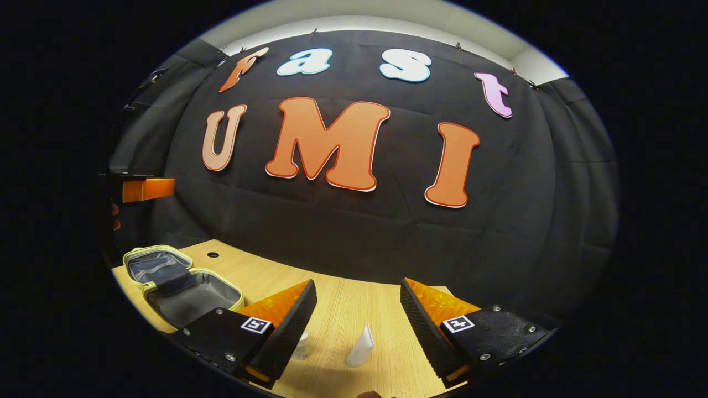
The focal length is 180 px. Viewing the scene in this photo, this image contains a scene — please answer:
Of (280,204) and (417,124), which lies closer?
(417,124)

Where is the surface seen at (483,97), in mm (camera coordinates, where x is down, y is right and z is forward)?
(-499, 527, 455)

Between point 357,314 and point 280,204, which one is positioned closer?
point 357,314

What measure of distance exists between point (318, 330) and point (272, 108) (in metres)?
0.816

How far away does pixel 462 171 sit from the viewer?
1.695 feet

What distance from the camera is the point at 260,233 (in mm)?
613

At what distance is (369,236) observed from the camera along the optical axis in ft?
1.905

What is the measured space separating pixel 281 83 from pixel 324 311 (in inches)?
36.42

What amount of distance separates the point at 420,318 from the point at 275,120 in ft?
2.266

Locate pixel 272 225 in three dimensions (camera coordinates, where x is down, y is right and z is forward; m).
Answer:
(0.091, -0.307, 0.601)

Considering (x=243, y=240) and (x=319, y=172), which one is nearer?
(x=319, y=172)

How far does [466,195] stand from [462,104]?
1.291 ft

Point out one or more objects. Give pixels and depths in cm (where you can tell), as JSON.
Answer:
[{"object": "wooden table", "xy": [342, 309], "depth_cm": 44.3}, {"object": "white pump bottle", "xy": [302, 346]}, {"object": "small suitcase", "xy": [182, 287]}, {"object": "white tube", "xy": [360, 346]}]

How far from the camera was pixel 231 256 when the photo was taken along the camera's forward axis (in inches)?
22.88

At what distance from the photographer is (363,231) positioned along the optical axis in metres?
0.578

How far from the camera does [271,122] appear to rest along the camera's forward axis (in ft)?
1.731

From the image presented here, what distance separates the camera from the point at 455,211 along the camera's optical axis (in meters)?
0.543

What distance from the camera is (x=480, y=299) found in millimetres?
612
